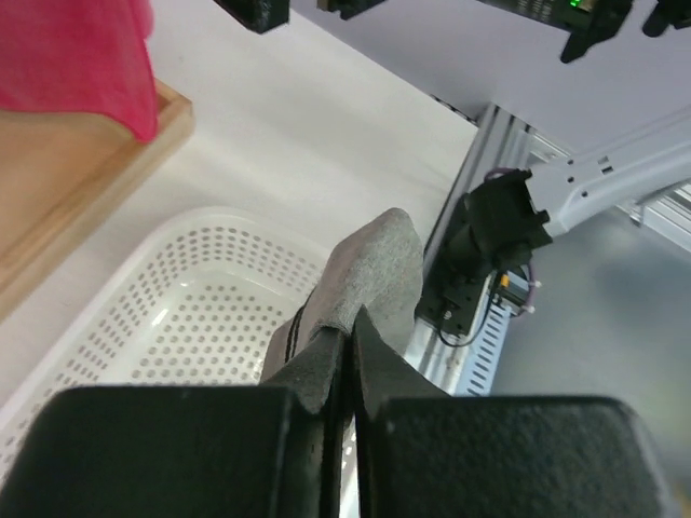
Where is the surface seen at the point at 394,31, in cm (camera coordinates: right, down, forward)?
(6.7, -35.9, 65.8)

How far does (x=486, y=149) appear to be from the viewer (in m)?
0.639

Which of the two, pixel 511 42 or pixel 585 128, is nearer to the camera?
pixel 511 42

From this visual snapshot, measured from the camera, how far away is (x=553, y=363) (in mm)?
523

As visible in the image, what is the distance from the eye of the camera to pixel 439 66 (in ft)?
2.216

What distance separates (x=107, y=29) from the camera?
0.342 meters

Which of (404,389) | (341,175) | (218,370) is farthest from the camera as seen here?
(341,175)

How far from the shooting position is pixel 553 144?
27.15 inches

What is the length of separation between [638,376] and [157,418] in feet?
2.208

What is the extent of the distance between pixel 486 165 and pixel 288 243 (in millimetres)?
370

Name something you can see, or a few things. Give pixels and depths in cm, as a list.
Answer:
- sock (373, 271): 15.3 cm

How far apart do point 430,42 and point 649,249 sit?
47.8 centimetres

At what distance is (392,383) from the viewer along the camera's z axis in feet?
0.279

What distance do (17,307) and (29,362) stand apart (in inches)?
2.05

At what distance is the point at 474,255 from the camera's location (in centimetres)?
47.7

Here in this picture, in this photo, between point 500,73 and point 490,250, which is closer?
point 490,250

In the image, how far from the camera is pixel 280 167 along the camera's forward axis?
1.688 feet

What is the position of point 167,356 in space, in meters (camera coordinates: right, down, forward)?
(-0.170, 0.089, 0.390)
